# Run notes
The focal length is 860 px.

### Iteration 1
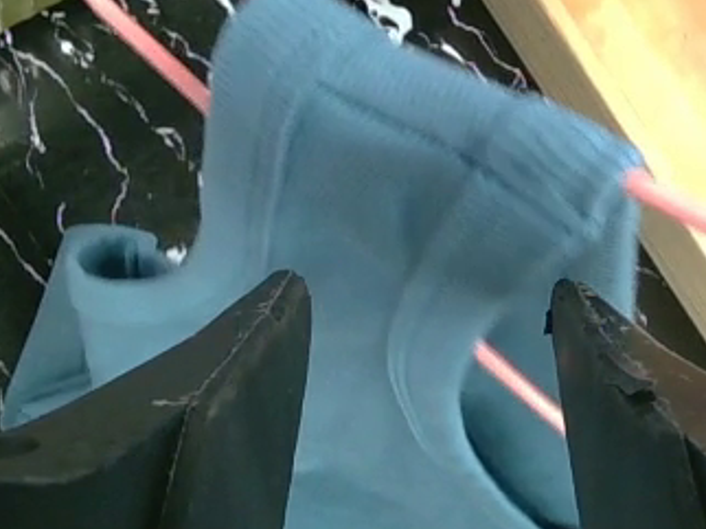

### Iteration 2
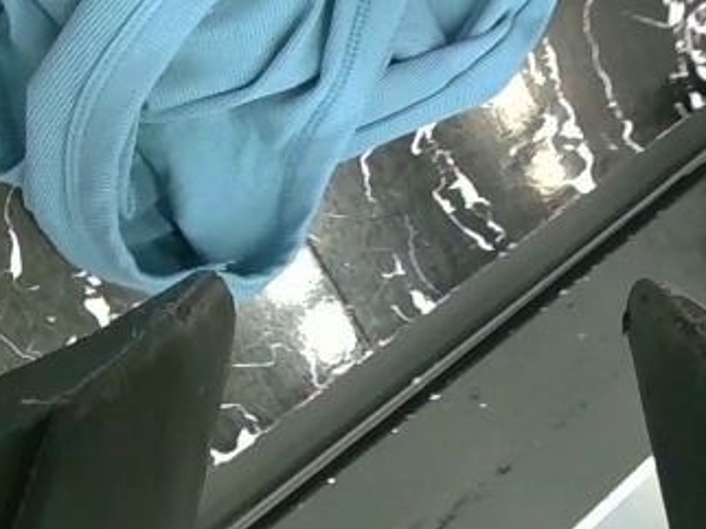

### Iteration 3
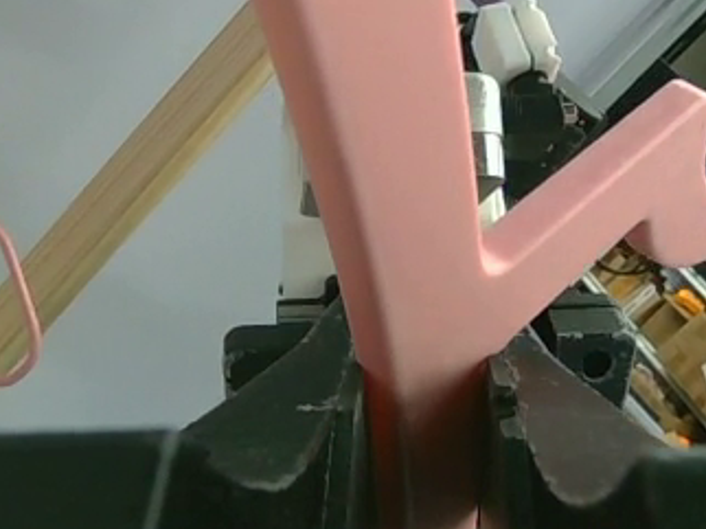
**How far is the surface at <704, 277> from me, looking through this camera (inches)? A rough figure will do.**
about 161 inches

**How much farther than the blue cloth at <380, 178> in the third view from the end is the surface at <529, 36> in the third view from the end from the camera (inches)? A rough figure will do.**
about 16 inches

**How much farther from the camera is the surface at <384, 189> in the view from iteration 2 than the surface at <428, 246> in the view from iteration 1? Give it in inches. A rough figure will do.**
9 inches

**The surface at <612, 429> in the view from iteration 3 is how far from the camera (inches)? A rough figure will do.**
about 3 inches

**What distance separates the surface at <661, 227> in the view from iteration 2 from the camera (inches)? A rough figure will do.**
about 18 inches

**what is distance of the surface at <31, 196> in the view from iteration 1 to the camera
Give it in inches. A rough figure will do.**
about 19 inches

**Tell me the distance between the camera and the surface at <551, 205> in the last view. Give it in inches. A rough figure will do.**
about 4 inches

